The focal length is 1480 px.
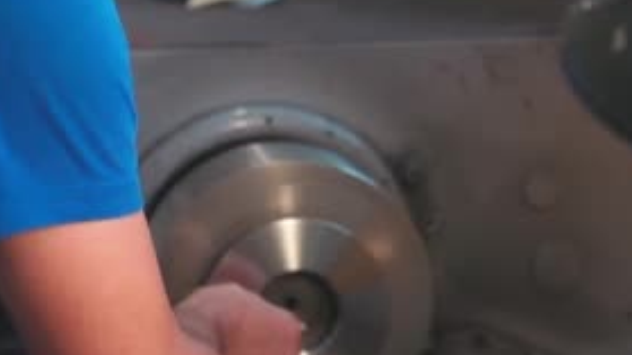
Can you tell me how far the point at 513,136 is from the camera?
4.36ft

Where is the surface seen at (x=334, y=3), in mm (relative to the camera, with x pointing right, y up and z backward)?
(19, 183, -1549)

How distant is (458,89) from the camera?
132cm

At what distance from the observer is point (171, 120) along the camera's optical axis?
4.22ft

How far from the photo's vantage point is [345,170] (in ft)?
4.02

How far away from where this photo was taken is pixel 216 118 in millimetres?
1272

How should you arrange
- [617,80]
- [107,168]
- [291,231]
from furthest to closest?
[291,231] → [107,168] → [617,80]

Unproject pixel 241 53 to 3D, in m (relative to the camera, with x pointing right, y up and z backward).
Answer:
(-0.06, 0.11, -1.29)

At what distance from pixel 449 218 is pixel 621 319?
190 millimetres

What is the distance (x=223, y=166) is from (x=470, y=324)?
0.28 metres

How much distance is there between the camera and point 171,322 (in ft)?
3.19

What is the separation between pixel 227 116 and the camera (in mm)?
1274

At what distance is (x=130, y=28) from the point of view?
139 cm

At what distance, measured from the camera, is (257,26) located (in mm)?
1400

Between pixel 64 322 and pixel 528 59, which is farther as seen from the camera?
pixel 528 59

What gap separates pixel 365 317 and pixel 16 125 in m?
0.47

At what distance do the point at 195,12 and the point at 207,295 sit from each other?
1.41 feet

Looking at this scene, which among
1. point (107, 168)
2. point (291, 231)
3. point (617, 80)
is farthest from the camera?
point (291, 231)

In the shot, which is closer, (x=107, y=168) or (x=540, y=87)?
(x=107, y=168)

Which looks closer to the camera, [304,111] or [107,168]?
[107,168]

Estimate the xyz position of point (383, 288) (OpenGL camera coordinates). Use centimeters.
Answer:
(6, -9, -123)

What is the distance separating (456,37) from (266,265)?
0.92 feet

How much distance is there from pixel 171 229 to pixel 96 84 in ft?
1.30
